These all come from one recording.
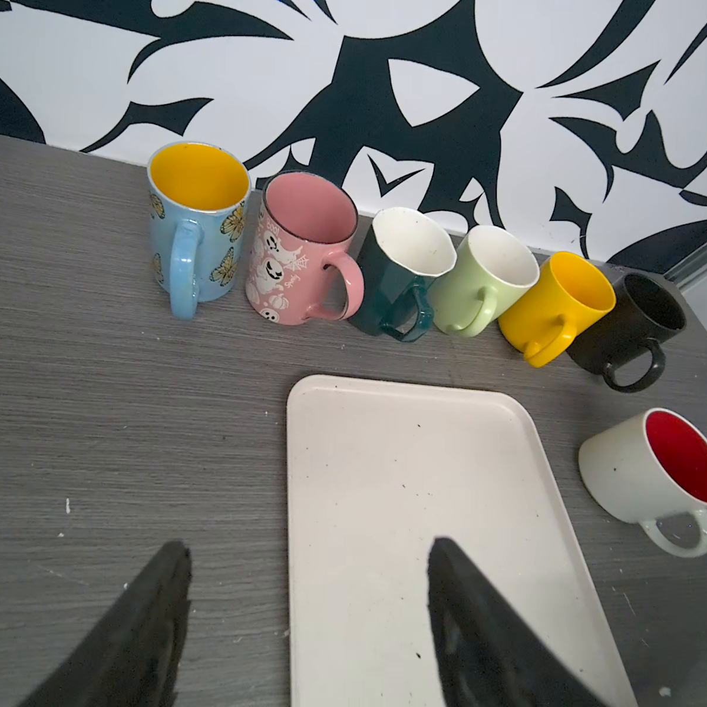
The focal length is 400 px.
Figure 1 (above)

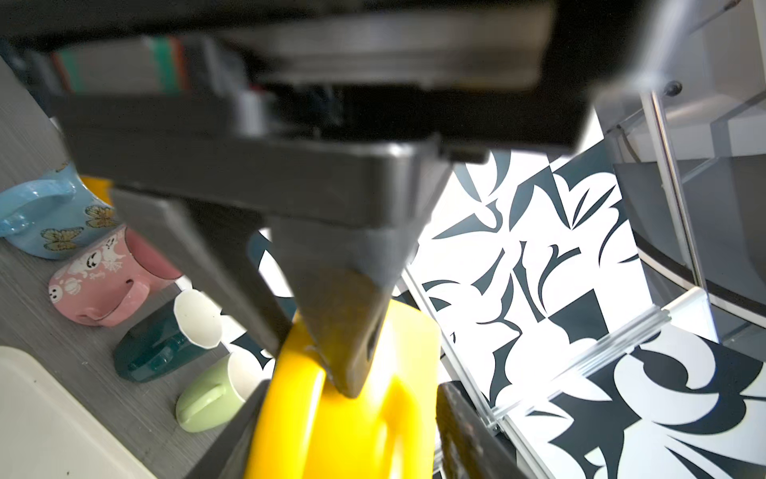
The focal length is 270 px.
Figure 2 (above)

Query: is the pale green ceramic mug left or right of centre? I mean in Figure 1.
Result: Right.
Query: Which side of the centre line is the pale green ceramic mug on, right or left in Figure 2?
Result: Left.
